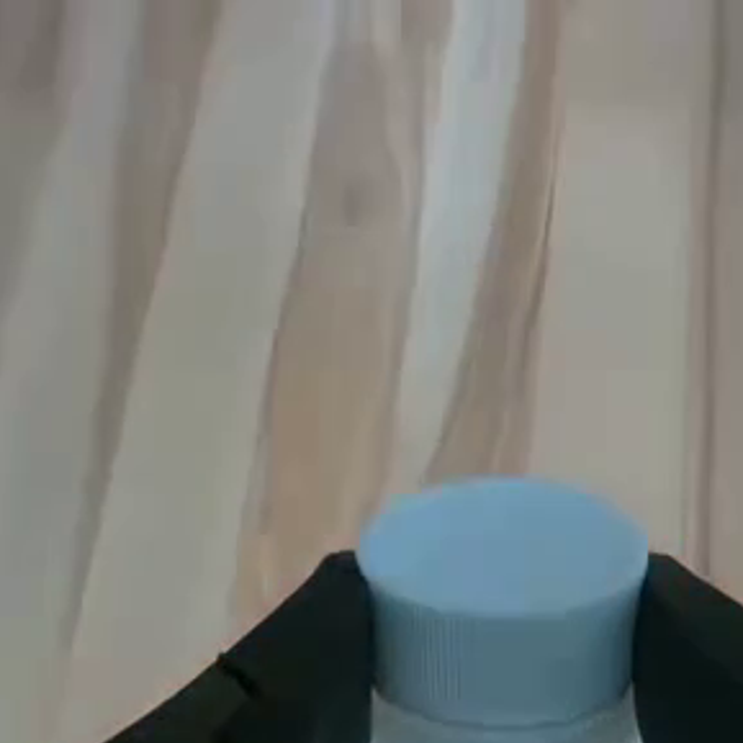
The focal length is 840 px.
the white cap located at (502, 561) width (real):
2.9 cm
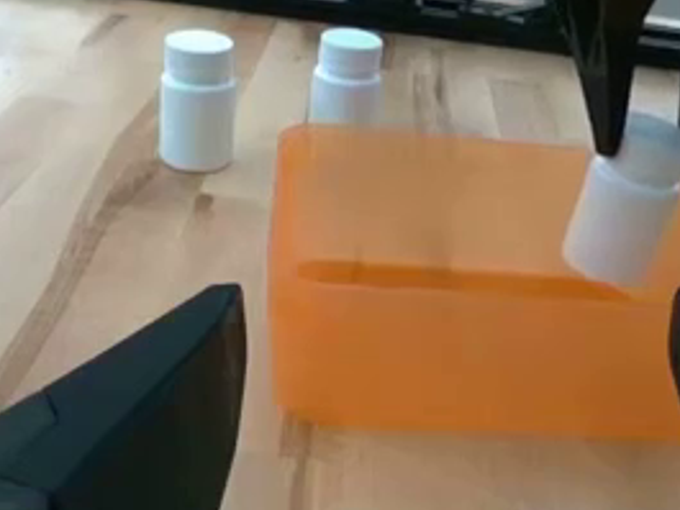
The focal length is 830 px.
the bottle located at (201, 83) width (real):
3.8 cm
